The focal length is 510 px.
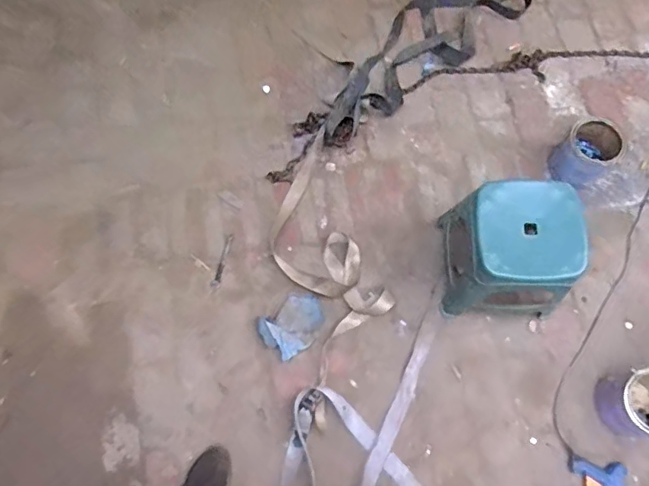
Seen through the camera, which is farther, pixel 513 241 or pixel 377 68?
pixel 377 68

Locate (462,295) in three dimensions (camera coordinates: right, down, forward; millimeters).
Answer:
(344, 130, 1264)

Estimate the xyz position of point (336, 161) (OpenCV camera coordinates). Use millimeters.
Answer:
(38, -257, 1588)

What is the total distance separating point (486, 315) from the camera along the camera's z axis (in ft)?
4.687

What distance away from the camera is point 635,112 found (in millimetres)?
1576

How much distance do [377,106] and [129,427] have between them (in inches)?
47.03

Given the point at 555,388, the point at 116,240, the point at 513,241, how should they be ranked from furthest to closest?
the point at 116,240, the point at 555,388, the point at 513,241

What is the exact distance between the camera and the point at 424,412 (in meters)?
1.362

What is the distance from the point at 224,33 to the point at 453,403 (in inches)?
52.58

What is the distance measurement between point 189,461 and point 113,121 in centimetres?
115.9

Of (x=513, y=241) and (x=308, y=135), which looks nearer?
(x=513, y=241)

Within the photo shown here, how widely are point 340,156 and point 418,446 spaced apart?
2.859 ft

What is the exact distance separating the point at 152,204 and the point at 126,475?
780 millimetres

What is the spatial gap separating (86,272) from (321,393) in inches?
31.78

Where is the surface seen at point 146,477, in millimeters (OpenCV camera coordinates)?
(-479, 631, 1354)

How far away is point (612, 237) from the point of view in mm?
1460

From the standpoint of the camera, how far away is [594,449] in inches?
51.41

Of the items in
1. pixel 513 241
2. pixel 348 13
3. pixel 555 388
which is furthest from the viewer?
pixel 348 13

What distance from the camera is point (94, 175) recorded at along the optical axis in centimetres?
171.8

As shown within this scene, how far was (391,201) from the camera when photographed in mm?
1557

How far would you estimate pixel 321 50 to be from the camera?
1.740 meters

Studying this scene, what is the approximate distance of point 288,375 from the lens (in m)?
1.410
